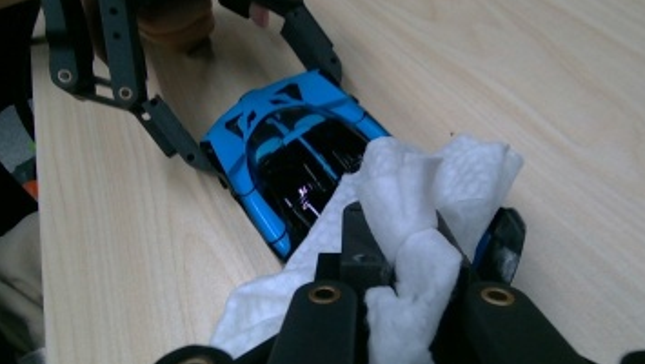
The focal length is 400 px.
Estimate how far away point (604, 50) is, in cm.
18.8
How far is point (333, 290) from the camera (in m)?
0.071
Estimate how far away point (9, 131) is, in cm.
118.3
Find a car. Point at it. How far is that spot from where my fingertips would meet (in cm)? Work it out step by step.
Where the fingertips would meet: at (379, 225), depth ~ 11.2 cm
Car: at (286, 142), depth ~ 15.8 cm
Ahead = object depth - fingertip depth = 15.8 - 11.2 = 4.6 cm
Right of the fingertips ~ -3.4 cm
Down from the fingertips ~ -3.0 cm
Distance = sqrt(ahead**2 + right**2 + down**2) = sqrt(4.6**2 + (-3.4)**2 + (-3.0)**2) = 6.5 cm
